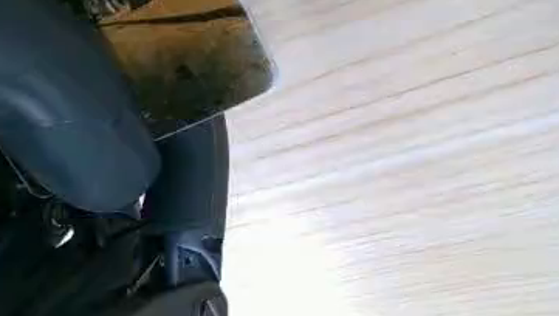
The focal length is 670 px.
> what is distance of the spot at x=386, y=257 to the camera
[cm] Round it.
23 cm.
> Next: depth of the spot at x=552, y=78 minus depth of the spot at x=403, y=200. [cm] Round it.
-4 cm.
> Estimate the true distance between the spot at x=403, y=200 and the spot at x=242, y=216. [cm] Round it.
5 cm.
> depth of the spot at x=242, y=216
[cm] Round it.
20 cm.
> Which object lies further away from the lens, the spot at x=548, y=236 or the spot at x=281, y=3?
The spot at x=548, y=236.
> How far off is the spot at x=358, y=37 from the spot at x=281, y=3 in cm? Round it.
2 cm.
